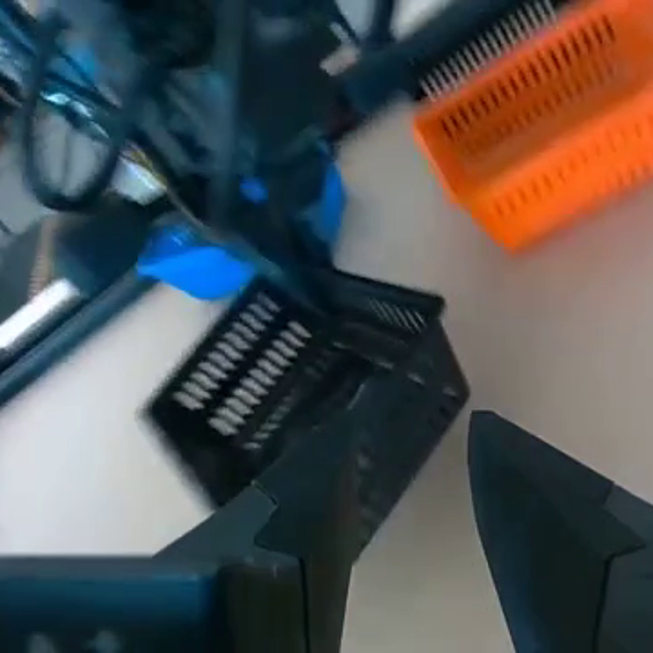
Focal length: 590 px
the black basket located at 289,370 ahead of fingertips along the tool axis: 20.4 centimetres
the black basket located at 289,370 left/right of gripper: Left
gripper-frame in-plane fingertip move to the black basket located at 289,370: Left: 5.1 centimetres, down: 7.6 centimetres
